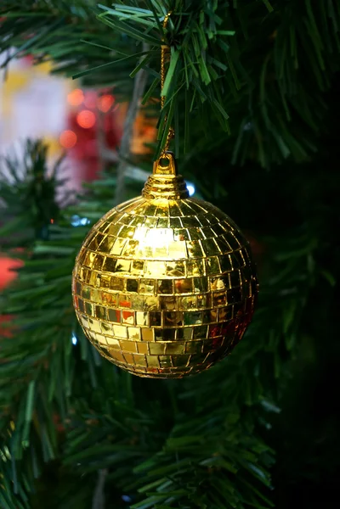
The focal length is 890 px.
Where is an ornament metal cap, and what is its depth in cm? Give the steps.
Position in the image: (165, 181)
Edges: (163, 198), (167, 152)
Size in the image = sqrt((167 - 163)^2 + (198 - 152)^2) = 46 px
True size: about 1.6 cm
Depth = focal length * true size / size in the image = 890 * 1.6 / 46 = 31.0 cm
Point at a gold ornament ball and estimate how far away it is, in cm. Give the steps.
Position in the image: (164, 281)
Edges: (161, 377), (167, 152)
Size in the image = sqrt((167 - 161)^2 + (377 - 152)^2) = 225 px
True size: about 7.3 cm
Depth = focal length * true size / size in the image = 890 * 7.3 / 225 = 28.9 cm
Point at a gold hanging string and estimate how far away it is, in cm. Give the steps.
Position in the image: (162, 81)
Edges: (166, 150), (167, 13)
Size in the image = sqrt((167 - 166)^2 + (150 - 13)^2) = 137 px
True size: about 4.4 cm
Depth = focal length * true size / size in the image = 890 * 4.4 / 137 = 28.6 cm
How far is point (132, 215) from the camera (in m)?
0.295
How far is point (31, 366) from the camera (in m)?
0.363
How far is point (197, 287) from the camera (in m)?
0.284
